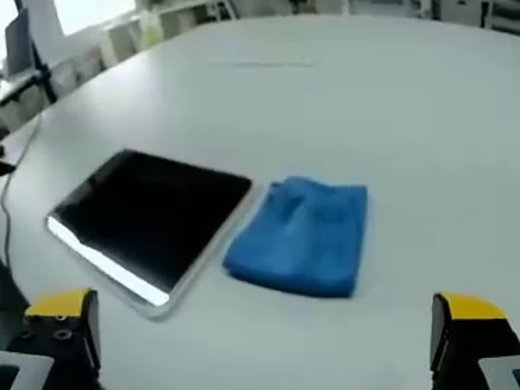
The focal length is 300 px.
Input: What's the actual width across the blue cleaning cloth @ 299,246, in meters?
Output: around 0.092 m
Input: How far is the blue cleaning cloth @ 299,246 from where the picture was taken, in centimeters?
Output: around 20.8 cm
